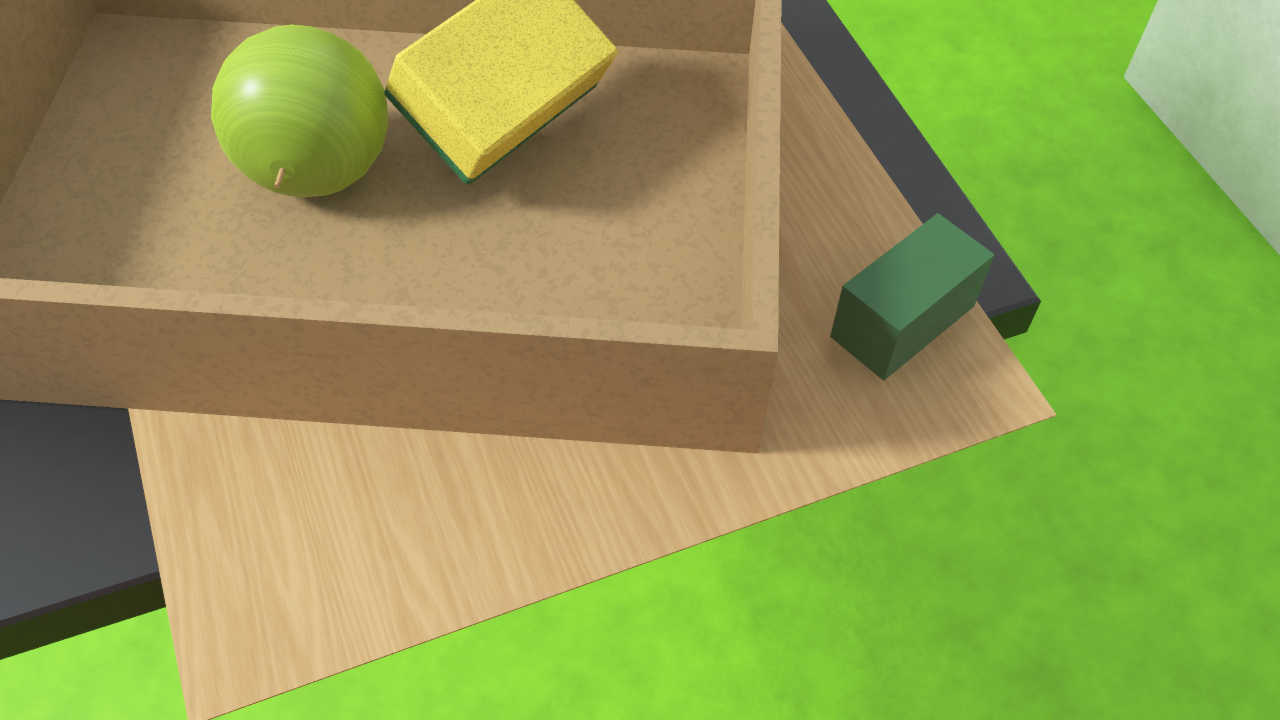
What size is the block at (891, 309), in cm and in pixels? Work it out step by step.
Physical size ~ 7.5 cm
Opposite edges: (844, 348), (975, 240)
Apparent size = sqrt((975 - 844)**2 + (348 - 240)**2) = 170 px
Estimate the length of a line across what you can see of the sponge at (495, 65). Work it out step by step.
Physical size ~ 6.4 cm
Opposite edges: (456, 14), (543, 126)
Apparent size = sqrt((543 - 456)**2 + (126 - 14)**2) = 142 px
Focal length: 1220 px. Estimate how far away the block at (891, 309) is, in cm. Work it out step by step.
Distance = focal length * physical size / apparent size = 1220 * 7.5 / 170 = 53.8 cm
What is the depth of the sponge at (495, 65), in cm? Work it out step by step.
Distance = focal length * physical size / apparent size = 1220 * 6.4 / 142 = 55.0 cm
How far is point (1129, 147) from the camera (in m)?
1.952
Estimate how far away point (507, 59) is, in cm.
56.4
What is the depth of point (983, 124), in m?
1.976
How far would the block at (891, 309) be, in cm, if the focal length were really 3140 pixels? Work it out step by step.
Distance = focal length * physical size / apparent size = 3140 * 7.5 / 170 = 138.5 cm
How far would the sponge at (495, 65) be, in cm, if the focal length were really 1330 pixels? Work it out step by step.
Distance = focal length * physical size / apparent size = 1330 * 6.4 / 142 = 59.9 cm
